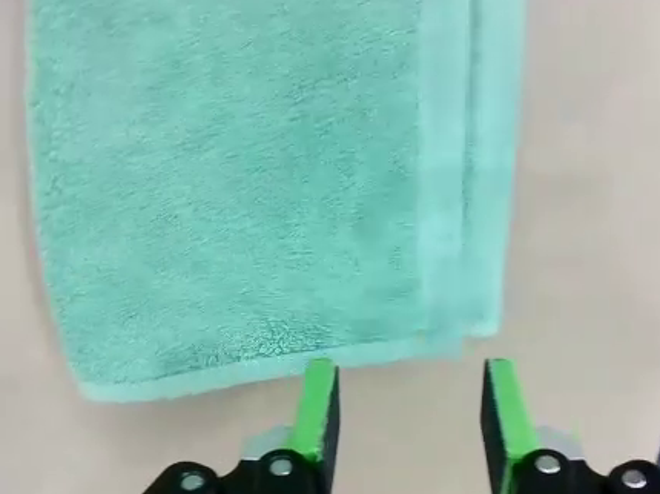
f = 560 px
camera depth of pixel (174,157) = 19 cm
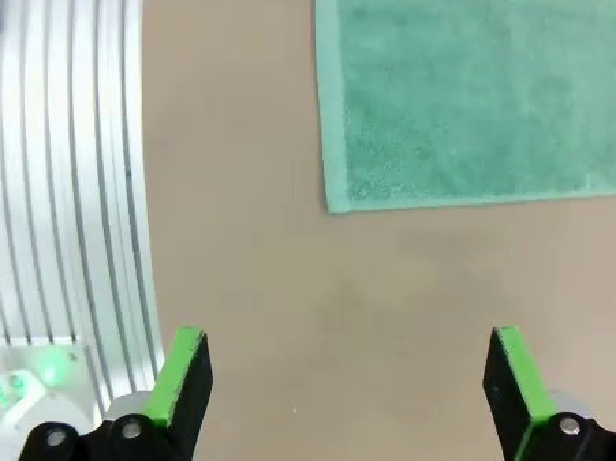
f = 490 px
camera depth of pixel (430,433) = 43 cm
